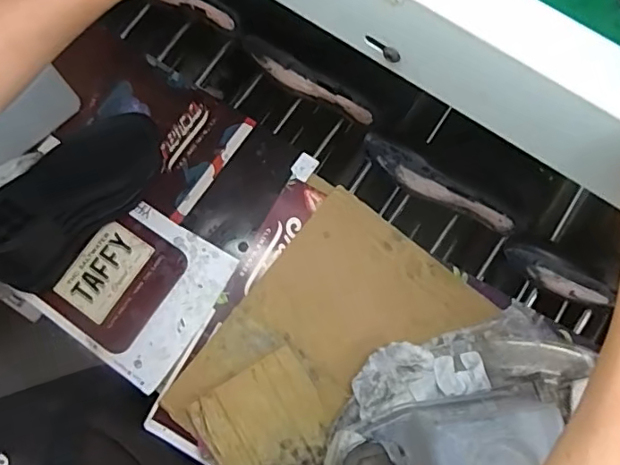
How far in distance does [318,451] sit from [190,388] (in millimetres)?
152

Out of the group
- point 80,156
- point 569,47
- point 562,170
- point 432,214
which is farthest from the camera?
point 432,214

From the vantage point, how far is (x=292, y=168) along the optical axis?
62.1 cm

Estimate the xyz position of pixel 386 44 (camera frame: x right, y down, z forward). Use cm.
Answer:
(5.2, -12.9, 35.6)

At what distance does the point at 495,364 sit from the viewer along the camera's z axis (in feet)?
1.861

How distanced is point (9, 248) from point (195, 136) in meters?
0.250

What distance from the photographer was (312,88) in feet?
2.125

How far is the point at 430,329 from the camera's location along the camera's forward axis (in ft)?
1.911

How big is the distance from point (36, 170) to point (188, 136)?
178 mm

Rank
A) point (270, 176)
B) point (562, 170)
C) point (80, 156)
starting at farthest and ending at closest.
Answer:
point (270, 176) → point (80, 156) → point (562, 170)

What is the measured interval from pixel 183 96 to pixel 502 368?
1.623 ft

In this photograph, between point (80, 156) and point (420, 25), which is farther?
point (80, 156)

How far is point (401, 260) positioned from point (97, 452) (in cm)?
36.4

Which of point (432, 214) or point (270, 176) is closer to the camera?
point (270, 176)

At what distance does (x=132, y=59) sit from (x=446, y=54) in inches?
18.00

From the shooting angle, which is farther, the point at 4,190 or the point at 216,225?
the point at 216,225

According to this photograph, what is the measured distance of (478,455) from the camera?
432 millimetres

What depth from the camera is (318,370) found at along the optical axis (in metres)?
0.577

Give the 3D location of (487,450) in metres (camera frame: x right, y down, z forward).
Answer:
(0.146, 0.180, 0.433)

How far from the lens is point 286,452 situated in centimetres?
54.3

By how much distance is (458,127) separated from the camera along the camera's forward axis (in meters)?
0.655

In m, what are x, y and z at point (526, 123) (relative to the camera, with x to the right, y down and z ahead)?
(0.141, -0.071, 0.345)

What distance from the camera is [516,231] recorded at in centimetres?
62.9
